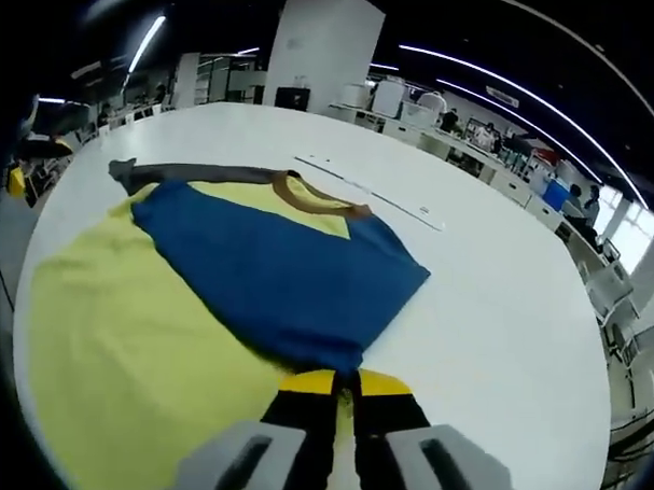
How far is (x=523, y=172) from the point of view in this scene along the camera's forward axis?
11.363ft

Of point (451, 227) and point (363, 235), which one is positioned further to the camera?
point (451, 227)

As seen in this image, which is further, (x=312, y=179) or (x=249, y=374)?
(x=312, y=179)

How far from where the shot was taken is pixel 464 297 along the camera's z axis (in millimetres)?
194

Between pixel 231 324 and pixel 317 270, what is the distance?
0.080 m

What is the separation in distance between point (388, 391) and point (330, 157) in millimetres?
436

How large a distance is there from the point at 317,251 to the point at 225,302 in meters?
0.091

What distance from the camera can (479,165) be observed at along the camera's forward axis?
3.511 metres

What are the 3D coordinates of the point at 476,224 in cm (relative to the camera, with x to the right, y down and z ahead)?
(26.8, -4.2, 34.6)

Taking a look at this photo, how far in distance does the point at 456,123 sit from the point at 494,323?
589.1 centimetres

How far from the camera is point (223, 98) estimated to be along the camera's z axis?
4393 millimetres

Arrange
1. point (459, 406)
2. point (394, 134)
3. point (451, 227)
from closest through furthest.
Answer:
1. point (459, 406)
2. point (451, 227)
3. point (394, 134)

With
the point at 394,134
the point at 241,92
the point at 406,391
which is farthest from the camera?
the point at 241,92

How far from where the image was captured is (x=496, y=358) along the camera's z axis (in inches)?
5.50

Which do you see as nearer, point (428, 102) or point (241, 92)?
point (428, 102)

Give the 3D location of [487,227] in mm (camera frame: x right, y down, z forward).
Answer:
(300, -39, 350)

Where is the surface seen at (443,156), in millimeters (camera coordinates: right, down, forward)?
(2133, -1704, 3633)

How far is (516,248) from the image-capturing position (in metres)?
0.322

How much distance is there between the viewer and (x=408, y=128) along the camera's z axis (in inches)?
72.85

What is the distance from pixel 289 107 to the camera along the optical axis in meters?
2.261

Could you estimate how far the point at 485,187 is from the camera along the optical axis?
0.619 m

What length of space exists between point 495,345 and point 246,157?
455 millimetres

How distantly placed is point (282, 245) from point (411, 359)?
141 mm
